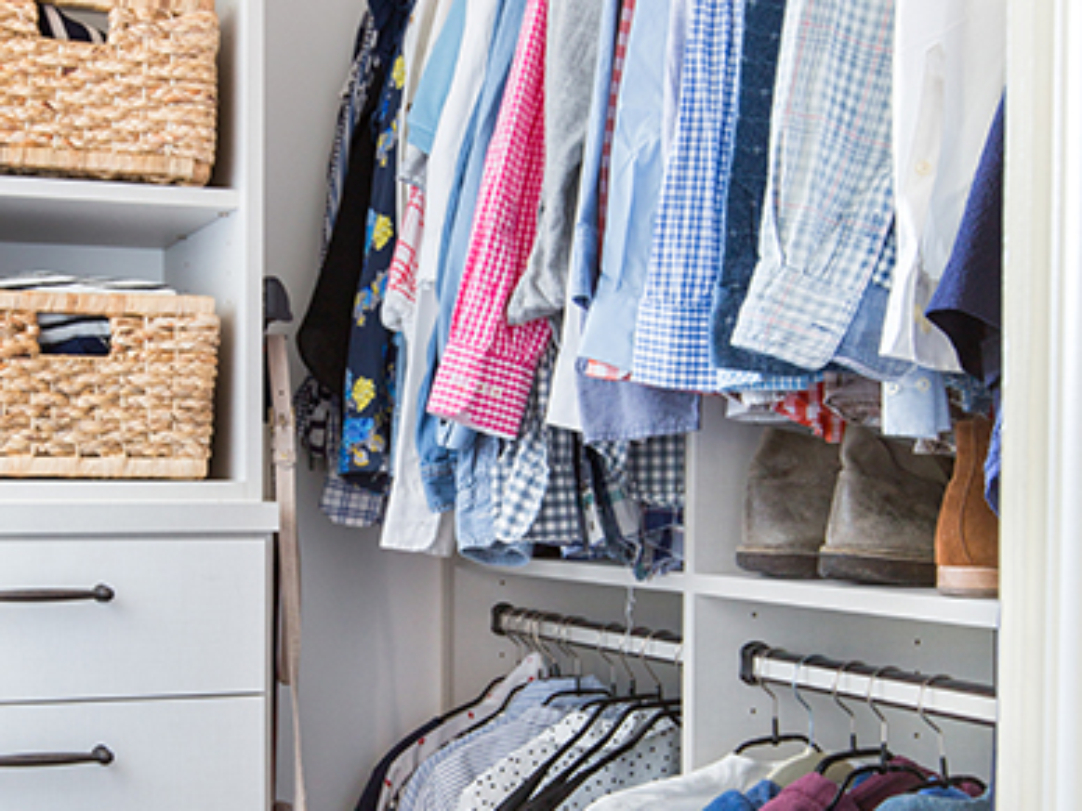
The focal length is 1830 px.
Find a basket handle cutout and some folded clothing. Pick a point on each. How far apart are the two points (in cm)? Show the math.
Basket handle cutout: at (73, 335), depth ≈ 257.7 cm
Folded clothing: at (73, 324), depth ≈ 258.2 cm
Gap across the image ≈ 1.6 cm
Depth gap = 258.2 - 257.7 = 0.5 cm
Distance = sqrt(gap across the image^2 + depth gap^2) = sqrt(1.6^2 + 0.5^2) = 1.7 cm
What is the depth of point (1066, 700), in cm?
150.0
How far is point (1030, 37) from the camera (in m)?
1.531
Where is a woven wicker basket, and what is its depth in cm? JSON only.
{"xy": [57, 394], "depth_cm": 253.4}
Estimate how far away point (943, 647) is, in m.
2.620
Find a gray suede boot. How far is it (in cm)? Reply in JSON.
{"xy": [885, 511], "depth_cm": 235.3}
